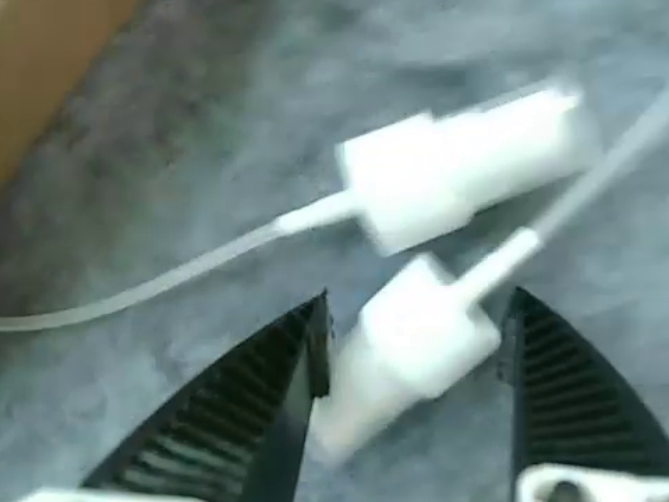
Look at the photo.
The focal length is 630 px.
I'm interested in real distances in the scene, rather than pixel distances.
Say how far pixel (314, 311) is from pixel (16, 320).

~0.063 metres

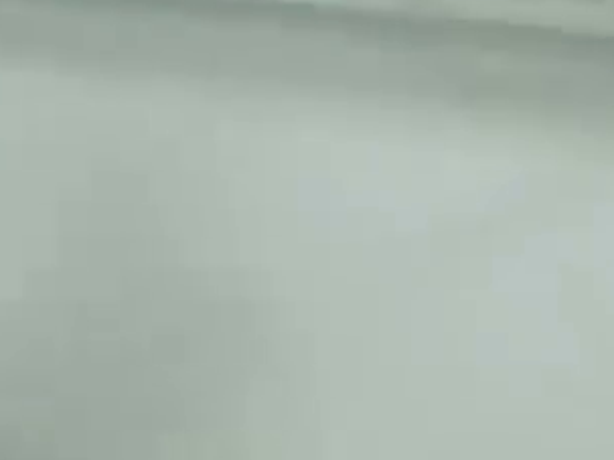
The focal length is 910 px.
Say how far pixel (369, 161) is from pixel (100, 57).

~0.087 metres

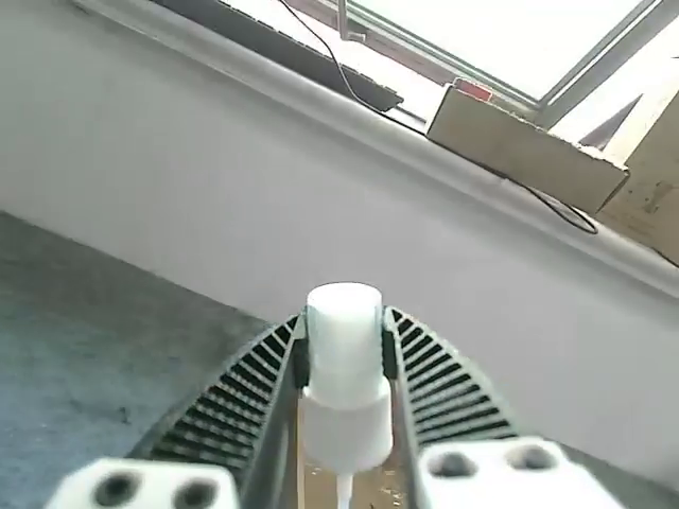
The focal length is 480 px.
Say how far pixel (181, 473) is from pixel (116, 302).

~0.440 metres

